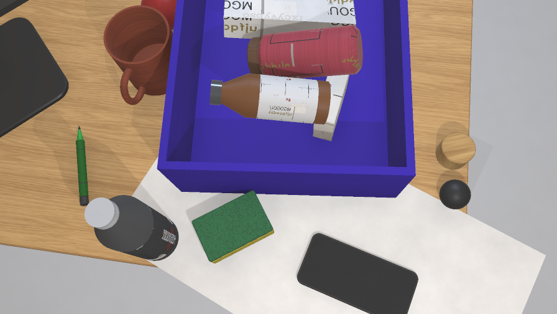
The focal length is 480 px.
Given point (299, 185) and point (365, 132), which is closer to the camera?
point (299, 185)

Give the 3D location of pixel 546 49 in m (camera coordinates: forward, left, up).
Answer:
(1.597, -0.901, 0.360)

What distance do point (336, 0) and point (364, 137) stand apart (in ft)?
0.636

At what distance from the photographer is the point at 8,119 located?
709 millimetres

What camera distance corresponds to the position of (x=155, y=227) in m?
0.548

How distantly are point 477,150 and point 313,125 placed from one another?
1.000 metres

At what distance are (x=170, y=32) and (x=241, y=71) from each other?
0.127 metres

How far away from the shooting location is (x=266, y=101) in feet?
1.842

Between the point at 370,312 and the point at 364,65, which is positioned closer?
the point at 370,312

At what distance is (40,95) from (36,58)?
64 millimetres

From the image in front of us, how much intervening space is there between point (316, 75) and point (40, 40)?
45.3cm

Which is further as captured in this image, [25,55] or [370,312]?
[25,55]

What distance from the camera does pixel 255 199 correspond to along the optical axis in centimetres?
63.2

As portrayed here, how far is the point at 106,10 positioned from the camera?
0.768 metres

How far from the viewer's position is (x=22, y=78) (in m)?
0.728

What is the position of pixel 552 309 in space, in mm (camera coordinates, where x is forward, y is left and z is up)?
(1358, -784, -434)

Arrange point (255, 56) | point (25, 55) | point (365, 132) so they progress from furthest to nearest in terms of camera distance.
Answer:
point (25, 55), point (365, 132), point (255, 56)

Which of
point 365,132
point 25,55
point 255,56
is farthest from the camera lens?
point 25,55

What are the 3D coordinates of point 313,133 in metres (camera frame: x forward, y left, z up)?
(0.687, -0.050, 0.035)

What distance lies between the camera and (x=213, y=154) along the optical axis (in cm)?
68.4

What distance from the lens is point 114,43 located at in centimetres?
66.8

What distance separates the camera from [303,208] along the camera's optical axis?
658mm

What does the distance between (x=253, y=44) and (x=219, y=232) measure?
247 millimetres
